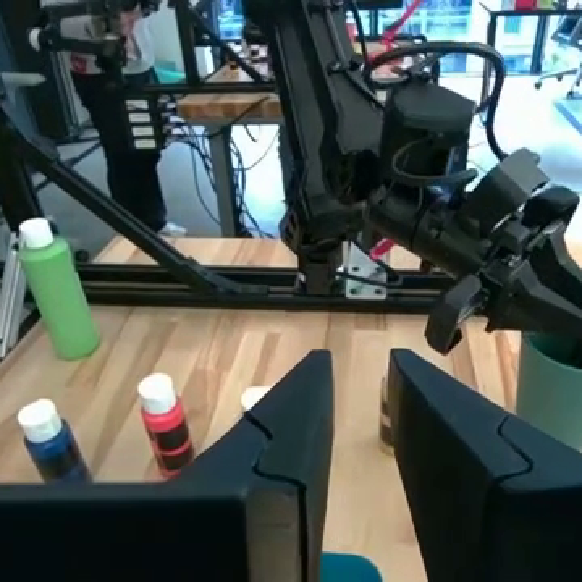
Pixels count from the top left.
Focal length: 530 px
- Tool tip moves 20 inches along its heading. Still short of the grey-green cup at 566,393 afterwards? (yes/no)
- no
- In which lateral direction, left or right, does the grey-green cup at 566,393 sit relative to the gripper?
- right
